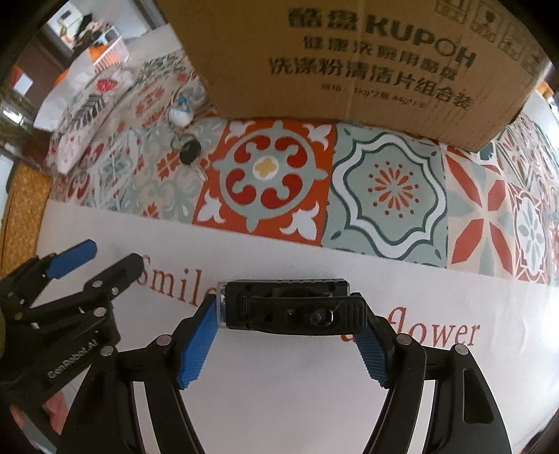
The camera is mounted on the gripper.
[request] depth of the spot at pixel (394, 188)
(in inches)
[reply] approx. 5.2 in
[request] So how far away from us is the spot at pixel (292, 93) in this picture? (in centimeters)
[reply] approx. 12.2 cm
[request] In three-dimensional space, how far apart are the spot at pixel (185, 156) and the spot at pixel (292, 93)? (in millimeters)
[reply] approx. 99 mm
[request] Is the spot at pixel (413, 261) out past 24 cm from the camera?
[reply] no
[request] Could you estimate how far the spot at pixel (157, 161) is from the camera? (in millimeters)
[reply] approx. 167 mm
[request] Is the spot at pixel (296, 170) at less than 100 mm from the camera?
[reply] no
